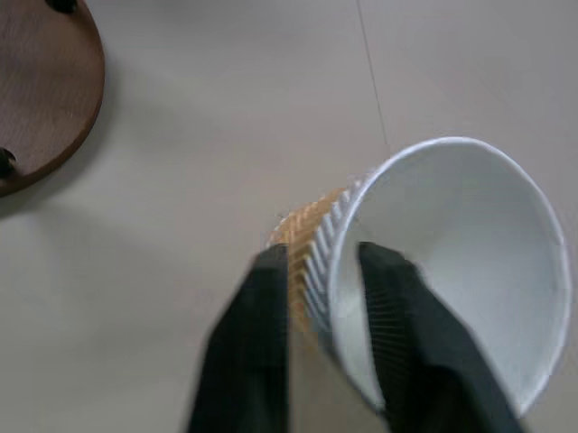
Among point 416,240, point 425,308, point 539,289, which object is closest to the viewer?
point 425,308

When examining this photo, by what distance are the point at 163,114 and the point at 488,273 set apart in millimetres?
146

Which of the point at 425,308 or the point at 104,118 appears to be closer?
the point at 425,308

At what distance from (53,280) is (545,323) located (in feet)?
0.543

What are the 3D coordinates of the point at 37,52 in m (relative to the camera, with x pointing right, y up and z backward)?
(-0.093, 0.062, -0.134)

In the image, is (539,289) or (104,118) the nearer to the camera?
(539,289)

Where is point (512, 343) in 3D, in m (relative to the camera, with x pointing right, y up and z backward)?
(0.073, -0.040, -0.113)

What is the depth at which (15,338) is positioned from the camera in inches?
4.64

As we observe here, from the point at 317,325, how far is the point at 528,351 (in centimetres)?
7.4

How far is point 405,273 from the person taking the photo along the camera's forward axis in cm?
7.5

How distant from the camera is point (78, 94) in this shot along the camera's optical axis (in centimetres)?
13.8

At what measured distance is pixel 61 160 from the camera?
5.26 inches

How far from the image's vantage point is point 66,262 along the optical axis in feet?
0.427

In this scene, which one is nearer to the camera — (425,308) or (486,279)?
(425,308)

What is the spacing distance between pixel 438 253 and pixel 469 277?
1.4 cm

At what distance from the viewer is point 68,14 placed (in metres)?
0.140

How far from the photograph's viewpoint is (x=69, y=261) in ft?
0.429

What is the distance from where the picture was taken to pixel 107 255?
0.137m

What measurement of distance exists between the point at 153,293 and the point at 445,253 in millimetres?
116

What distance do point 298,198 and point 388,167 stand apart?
0.086 metres

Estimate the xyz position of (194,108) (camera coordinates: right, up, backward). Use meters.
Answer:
(-0.042, 0.051, -0.166)

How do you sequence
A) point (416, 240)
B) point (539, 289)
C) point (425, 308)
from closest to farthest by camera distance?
point (425, 308), point (539, 289), point (416, 240)

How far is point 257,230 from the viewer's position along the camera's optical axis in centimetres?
17.0
